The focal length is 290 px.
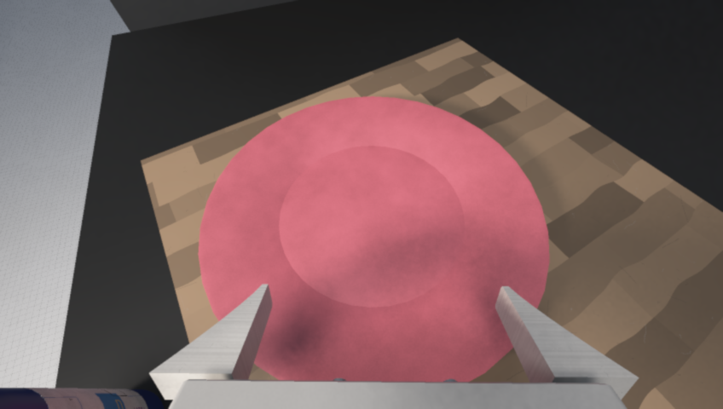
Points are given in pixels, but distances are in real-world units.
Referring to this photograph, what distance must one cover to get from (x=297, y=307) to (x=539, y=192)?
0.21 meters

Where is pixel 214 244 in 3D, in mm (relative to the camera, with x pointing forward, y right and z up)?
(209, -105, -28)

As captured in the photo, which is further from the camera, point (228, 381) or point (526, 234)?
point (526, 234)

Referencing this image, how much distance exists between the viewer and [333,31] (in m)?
0.39

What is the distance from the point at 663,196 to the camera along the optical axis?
24.3 cm

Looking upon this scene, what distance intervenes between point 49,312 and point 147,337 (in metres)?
0.99

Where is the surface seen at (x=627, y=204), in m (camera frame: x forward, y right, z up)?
(0.240, 0.217, 0.000)

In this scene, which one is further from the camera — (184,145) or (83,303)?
(184,145)

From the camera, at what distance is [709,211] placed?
235mm

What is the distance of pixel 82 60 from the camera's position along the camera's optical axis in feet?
4.91

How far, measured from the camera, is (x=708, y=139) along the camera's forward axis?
0.28 metres

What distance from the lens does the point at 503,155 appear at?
248 mm

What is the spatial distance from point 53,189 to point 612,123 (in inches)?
61.19

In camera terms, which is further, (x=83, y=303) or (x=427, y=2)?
(x=427, y=2)

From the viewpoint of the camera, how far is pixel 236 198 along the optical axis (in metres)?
0.23

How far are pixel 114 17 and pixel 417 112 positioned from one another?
2.33 m

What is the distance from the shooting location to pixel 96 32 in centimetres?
164.3
